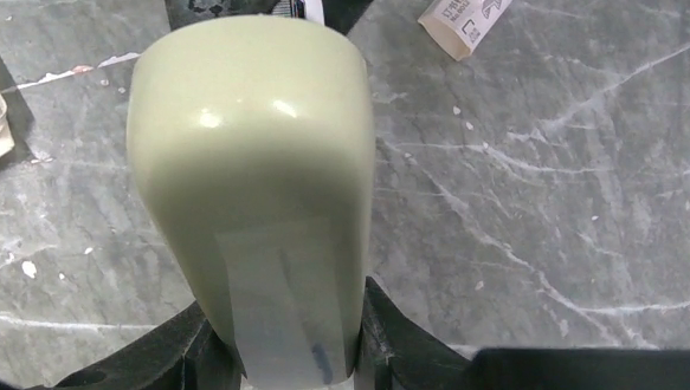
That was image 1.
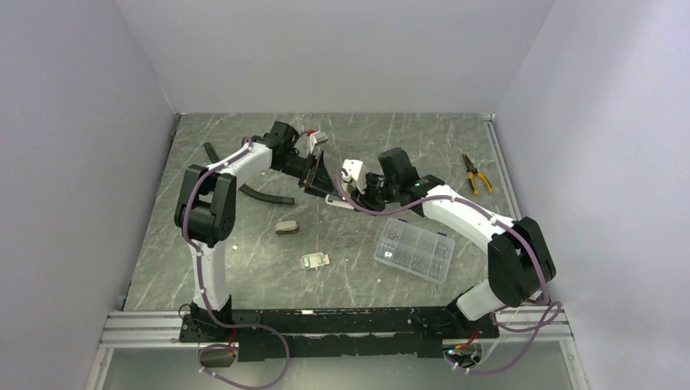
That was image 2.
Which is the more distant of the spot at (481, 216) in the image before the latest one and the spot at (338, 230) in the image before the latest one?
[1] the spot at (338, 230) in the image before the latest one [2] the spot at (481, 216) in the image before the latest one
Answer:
[2] the spot at (481, 216) in the image before the latest one
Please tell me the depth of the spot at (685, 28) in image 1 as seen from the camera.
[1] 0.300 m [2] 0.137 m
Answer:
[1] 0.300 m
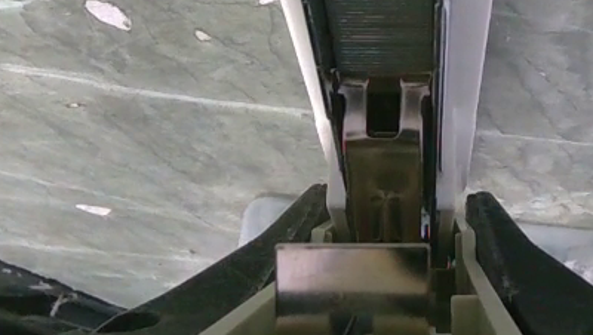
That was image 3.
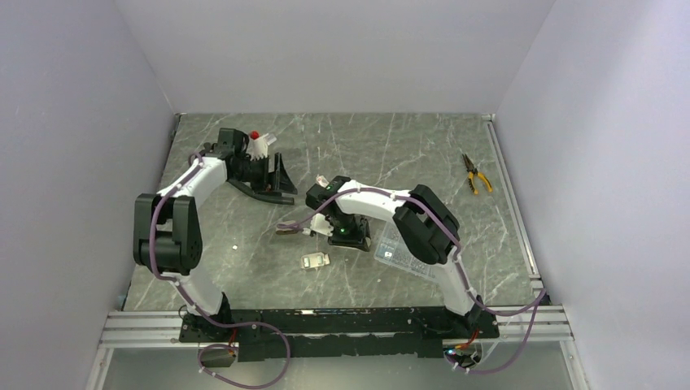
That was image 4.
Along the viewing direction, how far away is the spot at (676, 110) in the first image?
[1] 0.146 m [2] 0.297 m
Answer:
[2] 0.297 m
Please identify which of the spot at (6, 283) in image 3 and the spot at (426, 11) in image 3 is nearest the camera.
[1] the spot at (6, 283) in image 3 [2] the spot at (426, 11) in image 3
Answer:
[2] the spot at (426, 11) in image 3
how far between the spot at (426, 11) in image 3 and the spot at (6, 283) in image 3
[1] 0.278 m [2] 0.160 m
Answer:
[1] 0.278 m
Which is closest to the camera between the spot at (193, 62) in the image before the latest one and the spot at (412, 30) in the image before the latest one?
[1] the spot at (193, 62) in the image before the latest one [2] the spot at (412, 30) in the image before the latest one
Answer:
[2] the spot at (412, 30) in the image before the latest one
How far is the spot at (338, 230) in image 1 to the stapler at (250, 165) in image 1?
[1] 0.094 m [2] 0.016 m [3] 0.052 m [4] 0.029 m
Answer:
[2] 0.016 m
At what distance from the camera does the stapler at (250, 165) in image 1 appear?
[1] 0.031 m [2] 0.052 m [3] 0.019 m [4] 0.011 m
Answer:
[2] 0.052 m
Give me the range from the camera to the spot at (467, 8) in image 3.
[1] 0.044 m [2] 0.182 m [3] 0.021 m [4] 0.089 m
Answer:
[4] 0.089 m
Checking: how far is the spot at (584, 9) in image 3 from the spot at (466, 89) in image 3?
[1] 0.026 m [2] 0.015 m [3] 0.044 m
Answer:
[1] 0.026 m
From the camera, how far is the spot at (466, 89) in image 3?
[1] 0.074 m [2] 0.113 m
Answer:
[2] 0.113 m
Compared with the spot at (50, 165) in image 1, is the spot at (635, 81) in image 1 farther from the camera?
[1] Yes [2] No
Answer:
[1] Yes
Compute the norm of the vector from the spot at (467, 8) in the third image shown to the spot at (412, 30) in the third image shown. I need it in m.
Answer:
0.018 m
